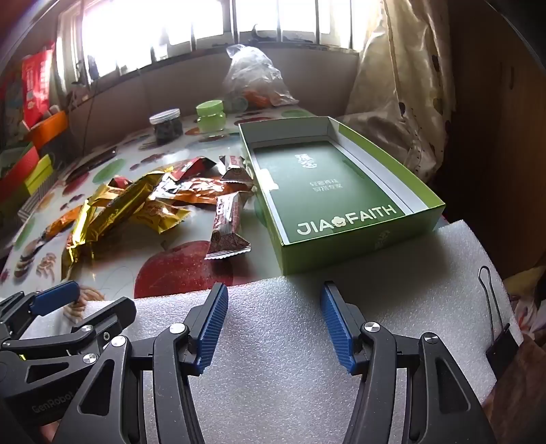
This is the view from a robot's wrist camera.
Q1. Depth reading at the dark jar @ 166,127? I need it in cm. Digits only.
A1. 36.3

Q2. Depth check: is the green-lidded jar @ 211,116 in front of the foam sheet @ 273,342 from the camera's point of view? Write 1 for yes and 0 for no.
A2. 0

Q3. The point at 112,131 is further than the plastic bag @ 254,80 by how much? I need it in cm. Digits only.
A3. 7.4

